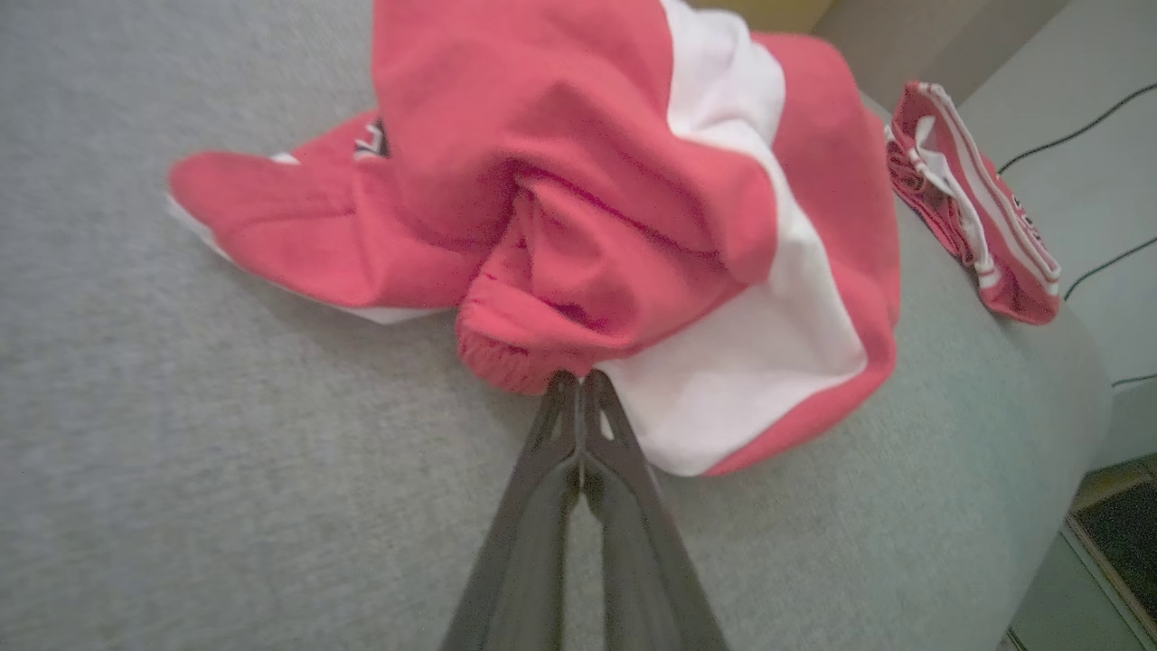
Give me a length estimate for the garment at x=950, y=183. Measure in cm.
17.4 cm
